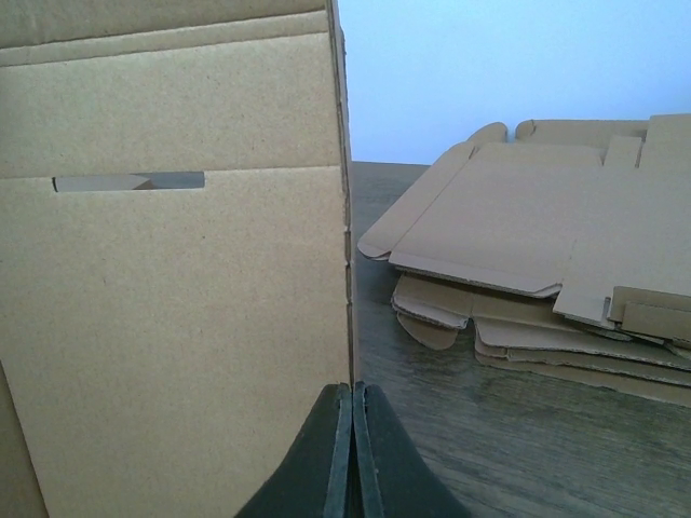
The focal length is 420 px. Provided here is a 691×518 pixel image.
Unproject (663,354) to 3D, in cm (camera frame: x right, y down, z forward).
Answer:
(17.2, 5.1, 22.4)

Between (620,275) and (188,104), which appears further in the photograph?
(620,275)

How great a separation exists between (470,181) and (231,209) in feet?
1.179

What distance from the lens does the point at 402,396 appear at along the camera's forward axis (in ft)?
0.878

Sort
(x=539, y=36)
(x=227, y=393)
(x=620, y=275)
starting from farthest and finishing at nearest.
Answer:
(x=539, y=36) > (x=620, y=275) > (x=227, y=393)

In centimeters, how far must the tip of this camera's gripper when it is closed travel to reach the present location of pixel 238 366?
4.5

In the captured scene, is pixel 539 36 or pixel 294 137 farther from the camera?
pixel 539 36

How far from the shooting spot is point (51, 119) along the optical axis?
0.114m

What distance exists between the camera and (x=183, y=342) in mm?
127

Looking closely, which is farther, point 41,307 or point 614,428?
point 614,428

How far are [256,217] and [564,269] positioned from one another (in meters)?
0.255

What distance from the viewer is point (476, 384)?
268 millimetres

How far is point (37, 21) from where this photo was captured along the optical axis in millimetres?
103

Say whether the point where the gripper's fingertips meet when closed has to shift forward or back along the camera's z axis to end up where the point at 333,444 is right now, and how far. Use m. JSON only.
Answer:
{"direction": "back", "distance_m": 0.027}

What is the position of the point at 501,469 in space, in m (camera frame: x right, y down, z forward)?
(0.085, 0.113, 0.224)

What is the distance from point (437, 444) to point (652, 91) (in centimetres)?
43.5

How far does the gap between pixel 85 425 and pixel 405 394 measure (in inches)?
7.18

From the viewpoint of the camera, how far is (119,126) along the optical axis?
0.365 ft

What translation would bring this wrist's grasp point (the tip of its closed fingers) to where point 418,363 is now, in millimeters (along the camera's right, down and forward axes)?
(50, 37, 192)

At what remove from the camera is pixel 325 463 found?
6.2cm

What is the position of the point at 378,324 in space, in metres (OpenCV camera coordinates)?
(0.027, 0.050, 0.322)

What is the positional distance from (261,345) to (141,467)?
68 millimetres

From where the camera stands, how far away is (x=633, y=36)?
0.414 metres

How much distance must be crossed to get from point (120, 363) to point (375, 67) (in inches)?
19.29

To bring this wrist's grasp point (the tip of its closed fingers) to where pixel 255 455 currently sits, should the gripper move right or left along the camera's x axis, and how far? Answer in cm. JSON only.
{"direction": "left", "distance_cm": 2.9}

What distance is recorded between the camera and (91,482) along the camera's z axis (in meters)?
0.147

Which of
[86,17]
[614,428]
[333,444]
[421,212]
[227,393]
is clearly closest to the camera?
[333,444]
